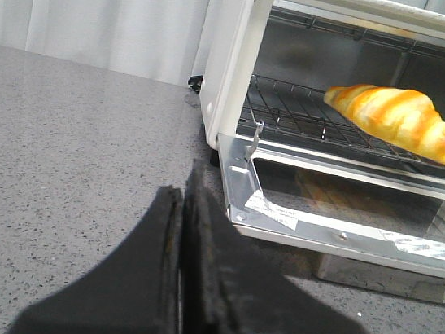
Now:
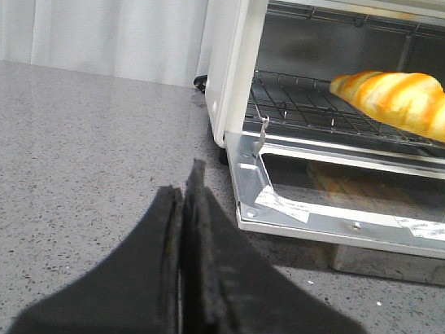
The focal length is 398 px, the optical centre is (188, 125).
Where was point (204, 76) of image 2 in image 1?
[199, 77]
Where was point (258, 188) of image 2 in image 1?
[248, 192]
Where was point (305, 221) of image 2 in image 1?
[293, 228]
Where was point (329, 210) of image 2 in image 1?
[317, 219]
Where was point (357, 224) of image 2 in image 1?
[344, 234]
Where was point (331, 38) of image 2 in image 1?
[328, 49]
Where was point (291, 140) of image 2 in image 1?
[283, 147]
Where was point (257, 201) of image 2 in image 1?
[247, 205]
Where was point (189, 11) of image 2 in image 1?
[190, 11]
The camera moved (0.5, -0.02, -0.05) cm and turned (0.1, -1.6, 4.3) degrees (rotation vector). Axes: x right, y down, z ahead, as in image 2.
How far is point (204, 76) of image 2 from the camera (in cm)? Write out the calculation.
Same point in image 1: (199, 77)
Lens distortion: small
Without the rotation = (199, 77) rotated by (-0.1, 1.6, -4.3) degrees = (207, 77)
Shift in x = 207 - 204 = 3 px, too small to triangulate
Estimated depth ≈ 75.8 cm
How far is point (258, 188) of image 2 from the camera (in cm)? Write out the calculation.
Same point in image 1: (248, 192)
Lens distortion: small
Without the rotation = (248, 192) rotated by (-0.1, 1.6, -4.3) degrees = (264, 188)
Shift in x = 264 - 258 = 6 px, too small to triangulate
Estimated depth ≈ 30.7 cm
